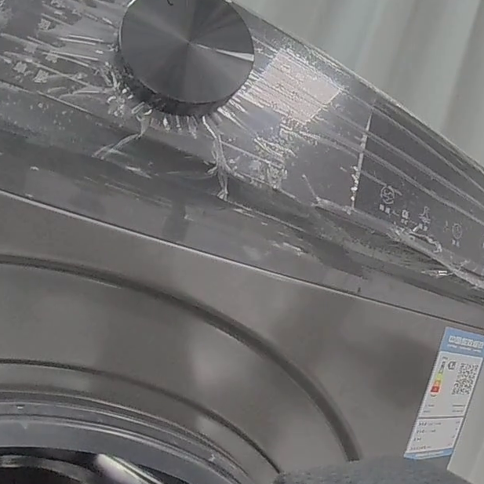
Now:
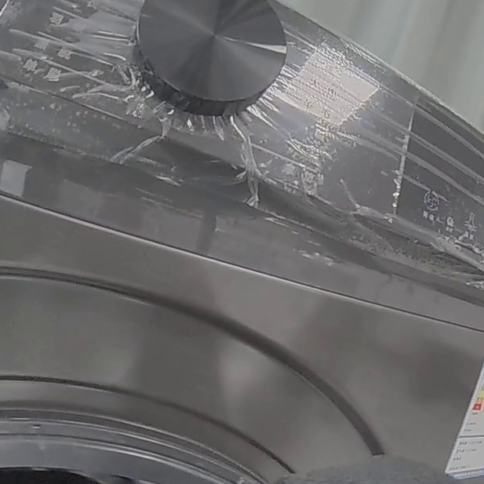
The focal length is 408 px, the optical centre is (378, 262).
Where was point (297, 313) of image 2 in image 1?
[263, 298]
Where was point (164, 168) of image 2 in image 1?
[141, 163]
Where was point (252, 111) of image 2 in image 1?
[222, 112]
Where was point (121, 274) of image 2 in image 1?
[101, 262]
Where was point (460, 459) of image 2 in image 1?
[420, 440]
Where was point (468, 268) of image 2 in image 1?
[423, 258]
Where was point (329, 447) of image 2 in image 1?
[295, 426]
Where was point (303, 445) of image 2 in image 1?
[271, 425]
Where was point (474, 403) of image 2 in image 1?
[431, 386]
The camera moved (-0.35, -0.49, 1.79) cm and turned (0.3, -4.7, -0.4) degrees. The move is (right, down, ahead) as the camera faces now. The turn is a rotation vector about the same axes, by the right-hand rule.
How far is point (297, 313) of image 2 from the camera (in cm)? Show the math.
Same point in image 1: (263, 298)
Lens distortion: small
With the camera's turn undone = (263, 298) rotated by (-0.3, 4.7, 0.4) degrees = (298, 299)
Shift in y = 299 - 313 = -14 px
Pixels from centre = 299 - 262 = 37 px
Depth = (focal length * move down - pixels from centre * move ahead) / shift = (408 * (-0.49) - 37 * 1.79) / (-14) = (-199.92 - 66.23) / (-14) = -266.15 / (-14) = 19.0 cm
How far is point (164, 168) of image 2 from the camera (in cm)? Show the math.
Same point in image 1: (141, 163)
Lens distortion: too large to triangulate
Depth ~ 14.3 cm
